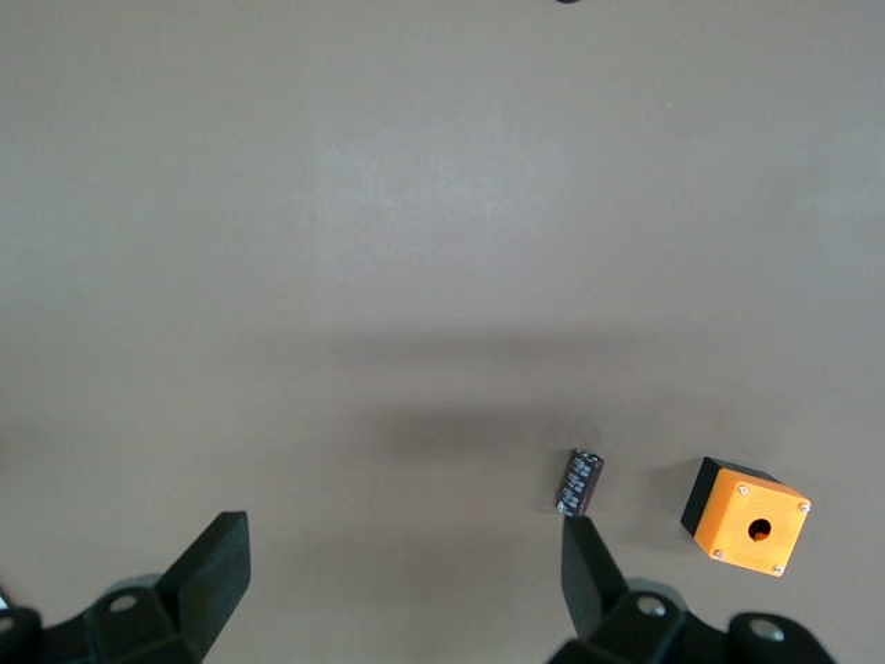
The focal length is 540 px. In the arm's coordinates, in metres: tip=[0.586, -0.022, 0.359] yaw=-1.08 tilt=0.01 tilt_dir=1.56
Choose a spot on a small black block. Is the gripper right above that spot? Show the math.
Small black block: pixel (581, 482)
Where the gripper would land: (435, 354)
Offset right in the image ≈ 0.139 m
Offset up in the image ≈ -0.122 m
Image right, in the arm's axes = (cos(yaw), sin(yaw)) = (cos(-1.08), sin(-1.08)) = (0.471, -0.882)
Image up, in the arm's axes = (-sin(yaw), cos(yaw)) = (0.882, 0.471)
Move = offset right · image right + offset up · image up = 0.139 · (0.471, -0.882) + (-0.122) · (0.882, 0.471) = (-0.042, -0.180) m
New position = tip + move = (0.586, -0.022) + (-0.042, -0.180) = (0.544, -0.202) m
Length of the move = √((-0.042)² + (-0.180)²) = 0.185 m
Lined up (within 0.02 m)? 0.185 ≥ 0.02, so no
